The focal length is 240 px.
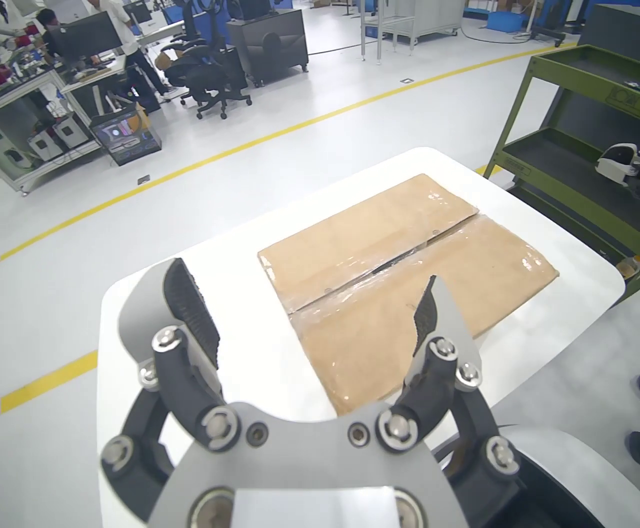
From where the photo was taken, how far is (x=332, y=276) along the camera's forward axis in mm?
304

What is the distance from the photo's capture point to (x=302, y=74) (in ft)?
10.223

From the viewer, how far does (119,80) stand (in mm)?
2359

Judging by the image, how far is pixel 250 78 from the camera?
10.413 ft

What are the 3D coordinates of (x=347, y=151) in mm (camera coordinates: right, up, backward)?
(295, 939, -1928)

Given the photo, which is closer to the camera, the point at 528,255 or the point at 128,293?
the point at 528,255

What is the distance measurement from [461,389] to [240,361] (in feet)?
1.322

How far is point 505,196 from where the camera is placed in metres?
0.558

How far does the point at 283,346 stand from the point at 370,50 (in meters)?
4.556

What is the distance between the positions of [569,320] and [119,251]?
2.157 m

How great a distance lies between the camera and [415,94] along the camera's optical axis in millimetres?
2376

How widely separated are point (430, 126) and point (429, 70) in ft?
4.645

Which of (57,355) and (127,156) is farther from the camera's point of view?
(127,156)

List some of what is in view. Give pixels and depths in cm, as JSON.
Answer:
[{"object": "box", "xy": [400, 280], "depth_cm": 28.8}]

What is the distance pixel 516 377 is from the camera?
34.4 cm

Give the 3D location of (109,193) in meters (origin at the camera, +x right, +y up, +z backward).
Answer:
(-1.820, 0.663, -2.067)

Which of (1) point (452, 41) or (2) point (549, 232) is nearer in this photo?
(2) point (549, 232)

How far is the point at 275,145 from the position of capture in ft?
6.984
